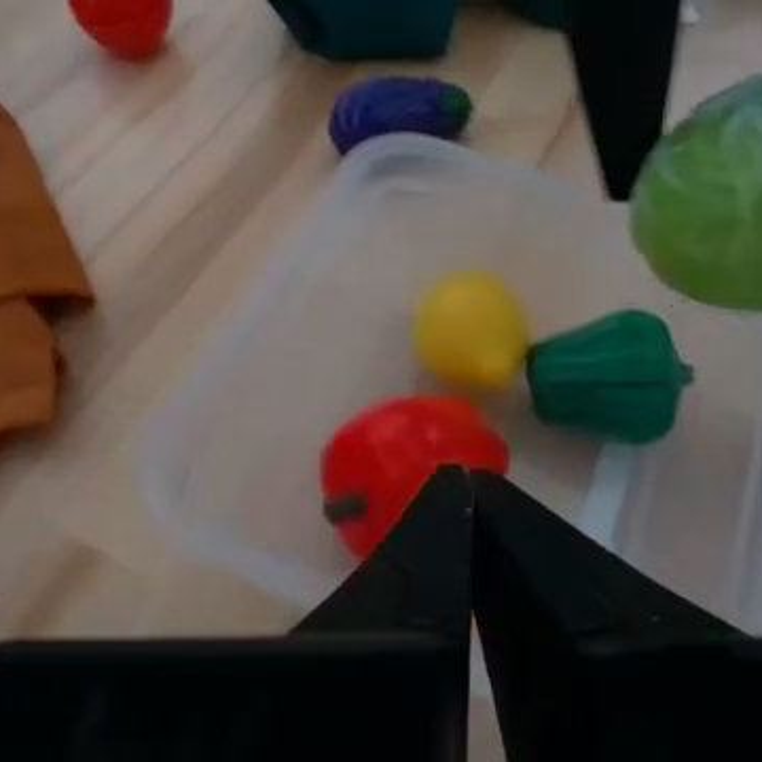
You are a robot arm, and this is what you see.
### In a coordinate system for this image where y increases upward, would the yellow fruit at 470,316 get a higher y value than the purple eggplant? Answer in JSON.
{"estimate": "no"}

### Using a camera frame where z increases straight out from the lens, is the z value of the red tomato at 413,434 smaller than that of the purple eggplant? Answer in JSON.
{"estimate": "yes"}

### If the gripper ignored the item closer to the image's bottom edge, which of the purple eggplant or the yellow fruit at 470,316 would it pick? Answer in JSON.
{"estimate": "the purple eggplant"}

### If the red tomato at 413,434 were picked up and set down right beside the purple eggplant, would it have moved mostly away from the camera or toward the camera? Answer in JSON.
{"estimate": "away from the camera"}

